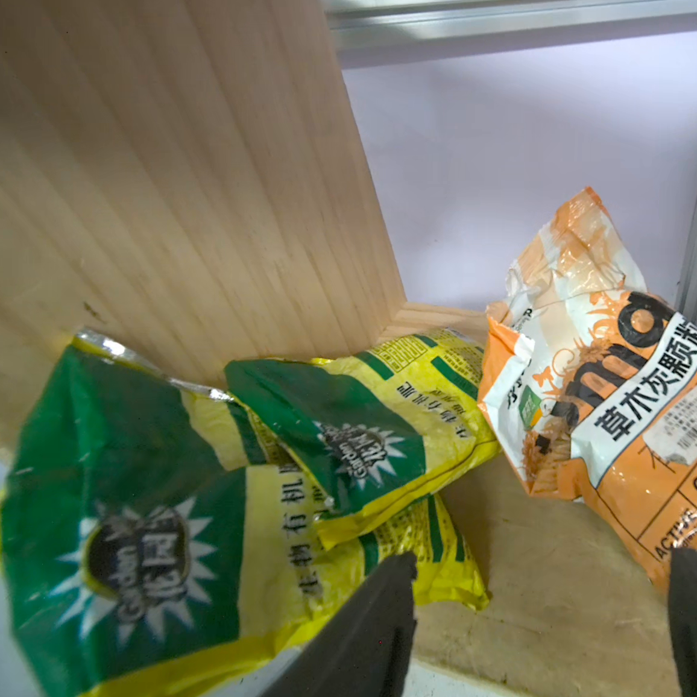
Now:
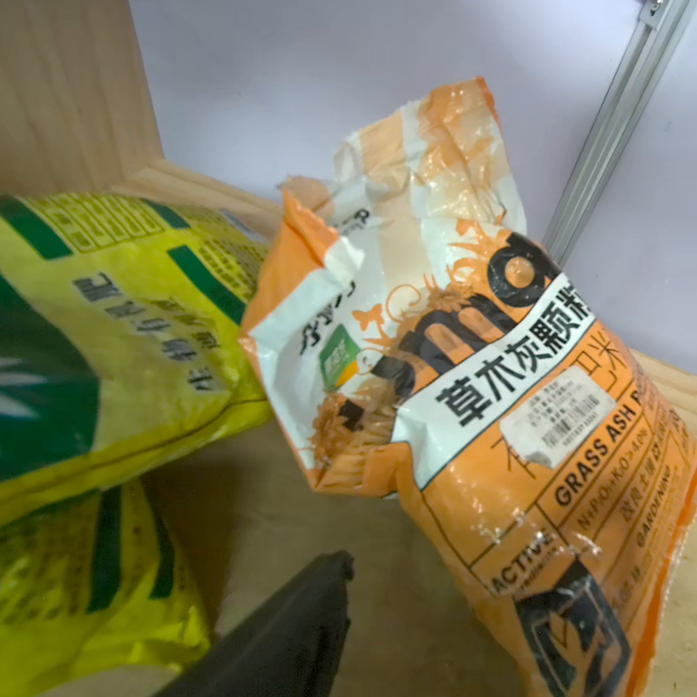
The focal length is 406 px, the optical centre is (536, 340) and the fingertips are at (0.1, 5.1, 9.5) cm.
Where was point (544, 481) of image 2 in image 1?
[683, 474]
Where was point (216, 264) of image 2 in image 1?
[454, 363]
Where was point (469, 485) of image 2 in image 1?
[627, 481]
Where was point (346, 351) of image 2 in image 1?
[533, 402]
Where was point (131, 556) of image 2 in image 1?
[444, 534]
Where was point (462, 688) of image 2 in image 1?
[653, 644]
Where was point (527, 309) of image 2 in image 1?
[654, 347]
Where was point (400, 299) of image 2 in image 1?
[561, 360]
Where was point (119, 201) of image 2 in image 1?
[405, 339]
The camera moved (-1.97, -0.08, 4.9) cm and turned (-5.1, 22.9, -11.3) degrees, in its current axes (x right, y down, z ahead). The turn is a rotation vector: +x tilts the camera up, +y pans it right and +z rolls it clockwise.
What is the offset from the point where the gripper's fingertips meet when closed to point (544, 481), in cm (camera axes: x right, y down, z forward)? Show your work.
Same point in image 1: (683, 474)
Lens distortion: small
Corrected for the turn = (683, 474) rotated by (5.1, -22.9, 11.3) degrees = (491, 438)
Shift in x = 491 - 544 = -53 px
Pixels from centre = 491 - 536 = -45 px
Depth = (focal length × move right - pixels from centre × move ahead) / shift = (406 × (-1.97) - (-45) × 4.9) / (-53) = (-799.82 - (-220.5)) / (-53) = -579.32 / (-53) = 10.9 cm
Right of the camera ≈ 0.2 cm
Down from the camera ≈ 3.5 cm
Offset = (right, down, depth) - fingertips = (0.2, 3.5, 10.9) - (0.1, 5.1, 9.5) = (0.1, -1.6, 1.4) cm
Is that point where the fingertips would close? no
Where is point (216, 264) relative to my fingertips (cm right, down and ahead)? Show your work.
Same point in image 1: (454, 363)
Lens distortion: small
Corrected for the turn = (454, 363) rotated by (5.1, -22.9, 11.3) degrees = (260, 290)
Shift in x = 260 - 216 = 44 px
Pixels from centre = 260 - 536 = -276 px
Depth = (focal length × move right - pixels from centre × move ahead) / shift = (406 × (-1.97) - (-276) × 4.9) / 44 = (-799.82 - (-1352.4)) / 44 = 552.58 / 44 = 12.6 cm
Right of the camera = (x - centre x) × depth / focal length = (216 - 536) × 12.6 / 406 = -9.9 cm
Down from the camera = (y - centre y) × depth / focal length = (264 - 340) × 12.6 / 406 = -2.4 cm
Offset = (right, down, depth) - fingertips = (-9.9, -2.4, 12.6) - (0.1, 5.1, 9.5) = (-10.0, -7.5, 3.1) cm
Is that point where the fingertips would close? no
